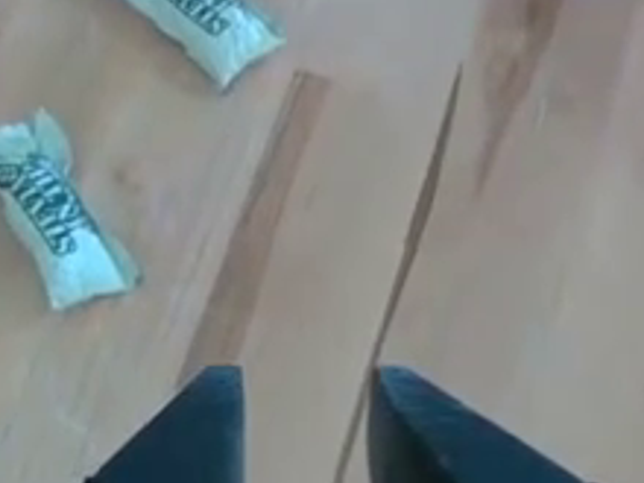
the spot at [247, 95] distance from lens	10.5 inches
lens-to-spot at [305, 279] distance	9.6 inches
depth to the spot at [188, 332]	9.3 inches
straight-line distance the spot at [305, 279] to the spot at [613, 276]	3.0 inches
